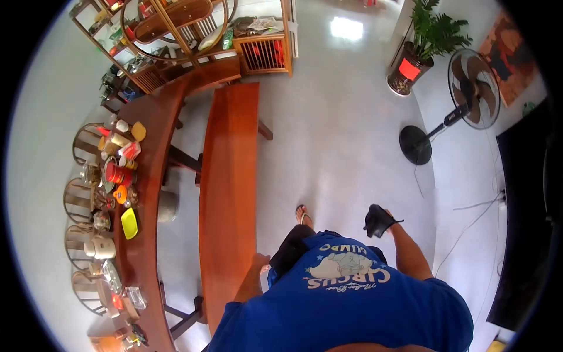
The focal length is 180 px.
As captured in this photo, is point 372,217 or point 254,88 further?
point 254,88

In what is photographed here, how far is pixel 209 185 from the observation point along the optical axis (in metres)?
1.066

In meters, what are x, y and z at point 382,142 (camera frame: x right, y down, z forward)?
(0.908, -0.337, 1.469)

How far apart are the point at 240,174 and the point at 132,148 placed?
2.394 ft

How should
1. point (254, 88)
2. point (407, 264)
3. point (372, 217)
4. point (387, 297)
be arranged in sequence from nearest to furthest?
point (387, 297) < point (407, 264) < point (372, 217) < point (254, 88)

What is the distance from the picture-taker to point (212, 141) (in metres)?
1.131

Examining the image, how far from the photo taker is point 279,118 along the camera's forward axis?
1582 mm

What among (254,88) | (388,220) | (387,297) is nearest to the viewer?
(387,297)

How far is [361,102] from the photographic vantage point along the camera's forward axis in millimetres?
1527

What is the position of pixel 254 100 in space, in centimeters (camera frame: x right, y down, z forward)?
(-19.7, -53.6, 114.1)

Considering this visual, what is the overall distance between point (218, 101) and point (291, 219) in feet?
3.538

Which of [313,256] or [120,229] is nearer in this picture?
[313,256]

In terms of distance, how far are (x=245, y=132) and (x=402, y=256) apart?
104.4 centimetres

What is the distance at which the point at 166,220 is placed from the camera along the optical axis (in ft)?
4.609

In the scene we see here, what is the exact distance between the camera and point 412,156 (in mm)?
1389

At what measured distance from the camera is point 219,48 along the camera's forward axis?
1280 millimetres

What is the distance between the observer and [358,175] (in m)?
1.429

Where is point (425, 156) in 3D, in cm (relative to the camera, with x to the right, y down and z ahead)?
(138.1, -21.6, 134.4)

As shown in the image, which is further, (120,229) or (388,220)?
(120,229)

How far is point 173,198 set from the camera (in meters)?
1.561

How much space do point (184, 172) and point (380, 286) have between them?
1.828m

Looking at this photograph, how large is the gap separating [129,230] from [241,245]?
2.274 ft

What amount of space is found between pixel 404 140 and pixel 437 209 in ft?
2.580
